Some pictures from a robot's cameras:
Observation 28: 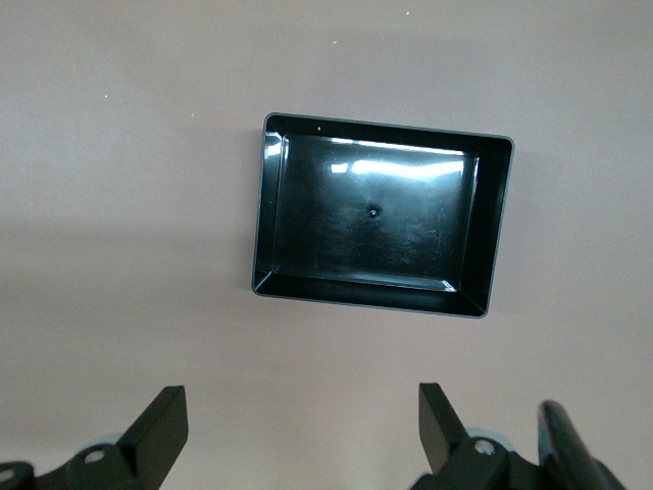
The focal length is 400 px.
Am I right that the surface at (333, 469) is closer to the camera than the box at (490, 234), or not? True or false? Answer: False.
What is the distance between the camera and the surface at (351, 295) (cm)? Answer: 57.4 centimeters.
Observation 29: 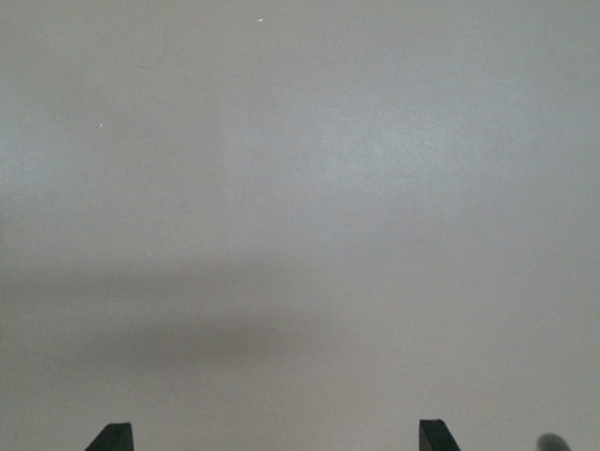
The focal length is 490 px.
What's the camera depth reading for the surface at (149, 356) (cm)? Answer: 64.3 centimeters.
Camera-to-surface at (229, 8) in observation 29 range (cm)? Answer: 61.3 centimeters.
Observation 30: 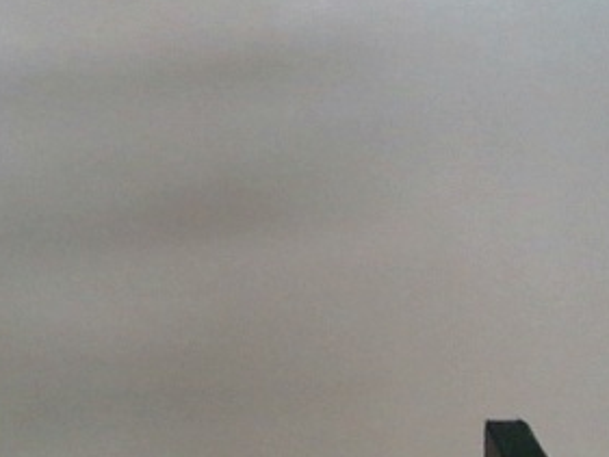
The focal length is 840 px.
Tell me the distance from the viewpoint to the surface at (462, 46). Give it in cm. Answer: 56.3 centimeters.
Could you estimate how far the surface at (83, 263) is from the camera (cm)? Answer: 63.4 centimeters.
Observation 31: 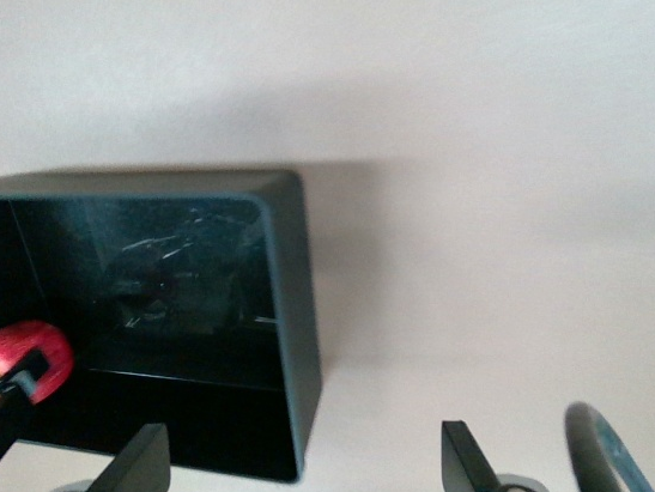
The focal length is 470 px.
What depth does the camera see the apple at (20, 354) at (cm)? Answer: 41.4 centimeters.
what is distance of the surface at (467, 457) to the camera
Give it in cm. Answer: 12.0 centimeters.
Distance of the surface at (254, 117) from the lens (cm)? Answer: 36.6 centimeters.
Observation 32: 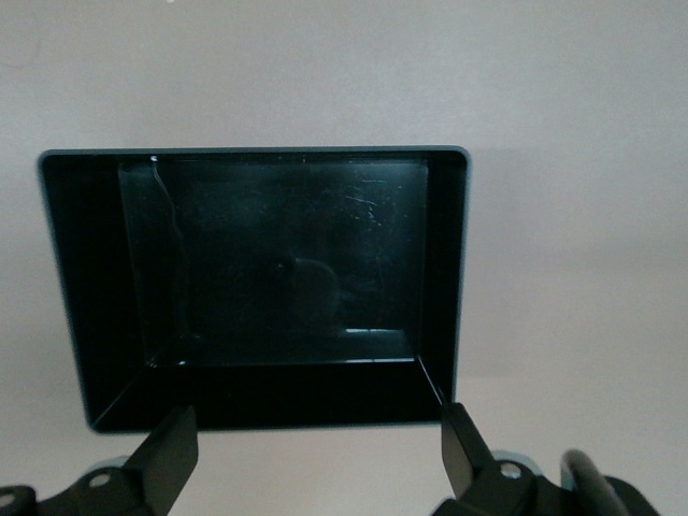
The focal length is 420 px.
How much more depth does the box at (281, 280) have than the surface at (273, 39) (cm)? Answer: 6.0 centimeters.
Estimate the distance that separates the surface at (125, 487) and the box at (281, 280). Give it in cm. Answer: 33.7 centimeters.
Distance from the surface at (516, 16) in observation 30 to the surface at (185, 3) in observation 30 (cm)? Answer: 22.7 centimeters.
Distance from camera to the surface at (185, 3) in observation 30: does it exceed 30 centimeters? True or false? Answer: True.
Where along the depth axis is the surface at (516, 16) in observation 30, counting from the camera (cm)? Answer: 55.4 centimeters.
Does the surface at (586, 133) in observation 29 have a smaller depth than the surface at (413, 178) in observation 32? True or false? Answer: False.
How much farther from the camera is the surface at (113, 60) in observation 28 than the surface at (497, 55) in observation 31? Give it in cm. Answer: 28.6 centimeters.
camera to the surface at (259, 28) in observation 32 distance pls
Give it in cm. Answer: 37.3 centimeters.
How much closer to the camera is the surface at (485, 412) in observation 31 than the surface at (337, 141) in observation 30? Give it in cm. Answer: 17.4 centimeters.
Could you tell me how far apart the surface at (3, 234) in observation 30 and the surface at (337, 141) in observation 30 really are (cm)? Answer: 26.2 centimeters.
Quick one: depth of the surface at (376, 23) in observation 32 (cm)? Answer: 37.5 centimeters.
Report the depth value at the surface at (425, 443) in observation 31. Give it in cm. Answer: 44.6 centimeters.
